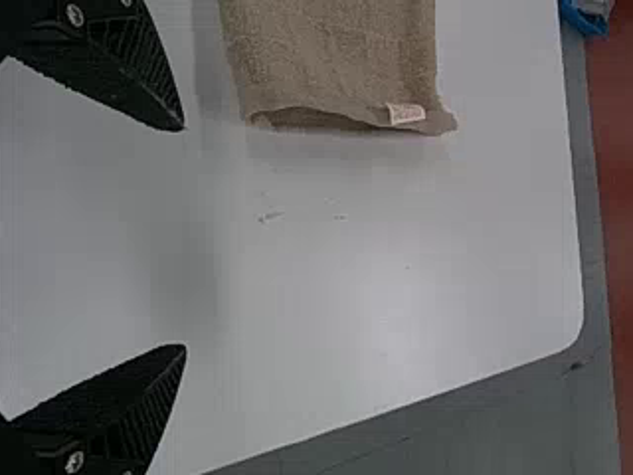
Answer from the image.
(1) distance camera pixel (192, 232)
Use cm. Number only.
Solution: 24.5
(2) Determine the distance from pixel (345, 315) to pixel (626, 177). Use cm. Number only.
Solution: 225.5
(3) How far does pixel (531, 185) lie from the point of view of this shot? Use cm. Number only.
Solution: 37.7
(4) How much is the distance from pixel (192, 232) to pixel (56, 149)? Use cm. Number only.
Solution: 7.5
